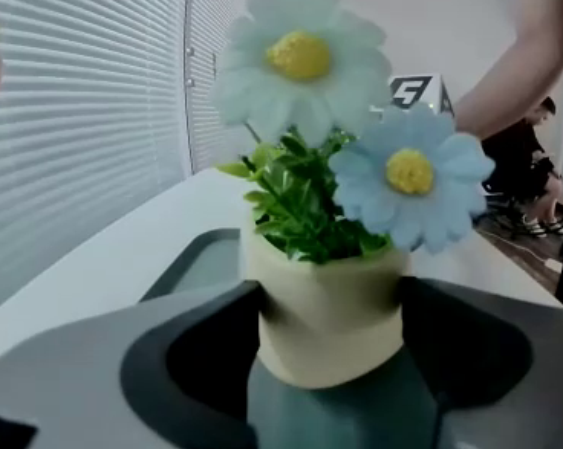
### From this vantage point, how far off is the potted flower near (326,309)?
It's about 8.1 centimeters away.

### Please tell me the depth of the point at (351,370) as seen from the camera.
Around 9.9 centimeters.

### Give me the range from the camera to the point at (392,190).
Maybe 6.2 centimeters.

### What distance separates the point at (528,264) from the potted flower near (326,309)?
About 184.6 centimeters.

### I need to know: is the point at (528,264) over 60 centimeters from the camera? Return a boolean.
true

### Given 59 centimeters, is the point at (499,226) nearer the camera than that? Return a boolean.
false

